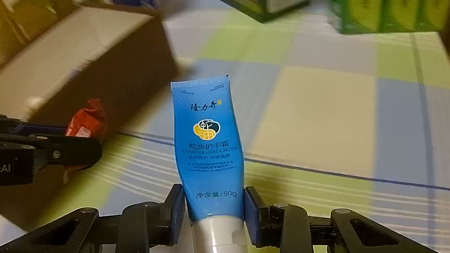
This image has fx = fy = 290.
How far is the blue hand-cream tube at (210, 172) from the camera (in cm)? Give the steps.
Actual size ≈ 3.3 cm
Opposite edges: (180, 176), (243, 168)
Apparent size = √((243 − 180)² + (176 − 168)²) = 64 px
Distance = focal length × actual size / apparent size = 290 × 3.3 / 64 = 15.0 cm
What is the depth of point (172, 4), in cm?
64.6
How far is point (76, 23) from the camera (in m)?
0.498
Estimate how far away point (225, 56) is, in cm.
46.4
